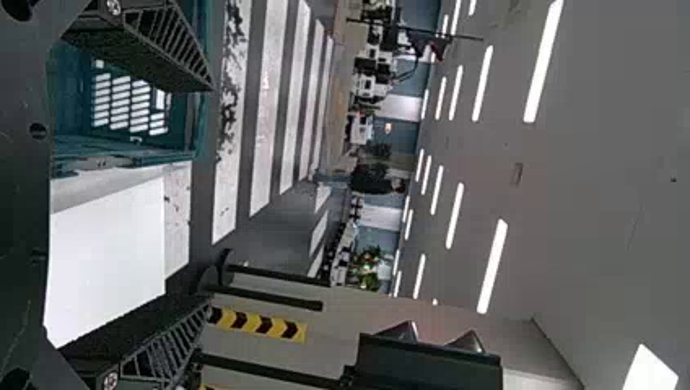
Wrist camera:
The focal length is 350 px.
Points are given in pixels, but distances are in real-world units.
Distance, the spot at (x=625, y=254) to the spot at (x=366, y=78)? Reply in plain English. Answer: A straight line from the spot at (x=625, y=254) to the spot at (x=366, y=78) would be 25.1 feet long.
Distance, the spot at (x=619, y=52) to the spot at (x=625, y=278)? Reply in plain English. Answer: A straight line from the spot at (x=619, y=52) to the spot at (x=625, y=278) would be 5.3 feet long.
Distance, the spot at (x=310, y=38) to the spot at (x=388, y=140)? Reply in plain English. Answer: A straight line from the spot at (x=310, y=38) to the spot at (x=388, y=140) would be 34.4 feet long.
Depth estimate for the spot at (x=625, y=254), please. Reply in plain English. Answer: From where the picture was taken, the spot at (x=625, y=254) is about 7.0 feet away.
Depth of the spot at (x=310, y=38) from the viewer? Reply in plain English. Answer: The spot at (x=310, y=38) is at a depth of 14.7 feet.
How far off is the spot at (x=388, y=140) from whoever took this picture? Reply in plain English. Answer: Seen from the camera, the spot at (x=388, y=140) lies at a depth of 48.3 feet.
